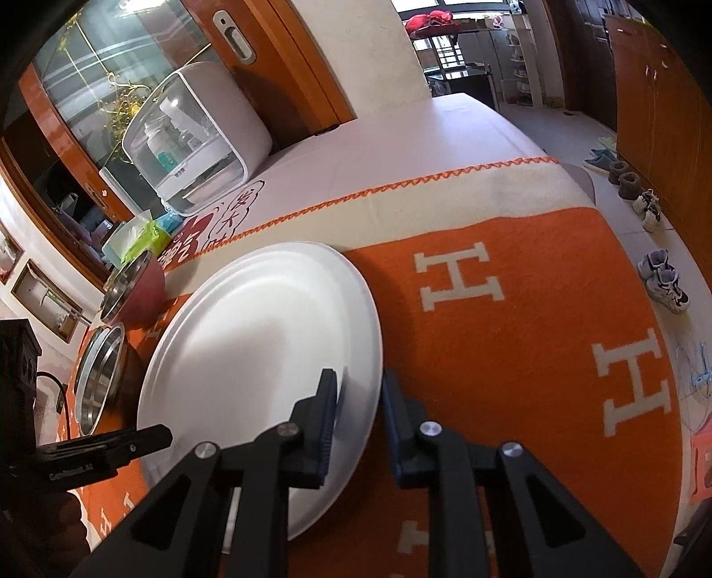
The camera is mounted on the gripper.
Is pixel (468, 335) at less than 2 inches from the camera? No
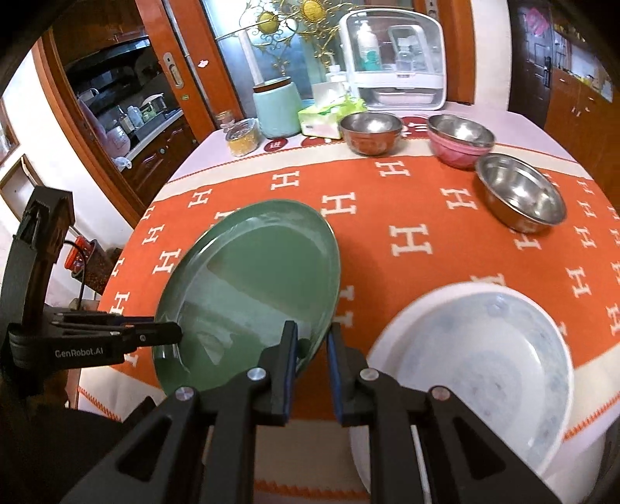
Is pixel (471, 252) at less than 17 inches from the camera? Yes
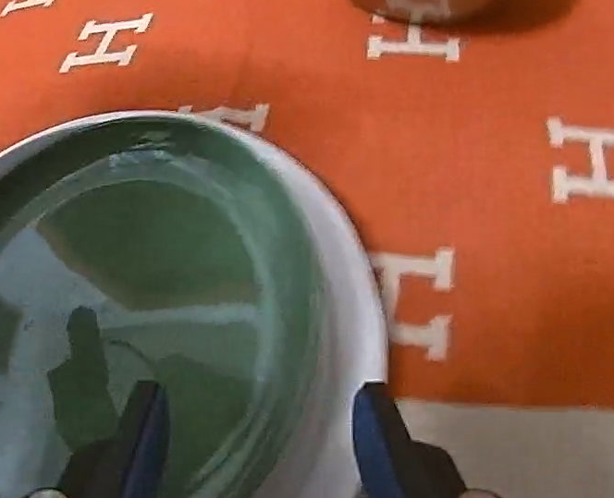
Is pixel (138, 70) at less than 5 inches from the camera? No
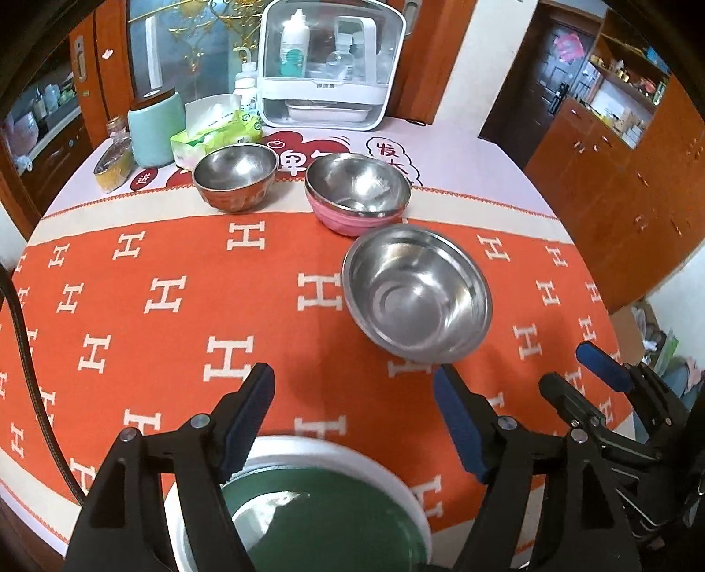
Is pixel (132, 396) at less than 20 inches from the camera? Yes
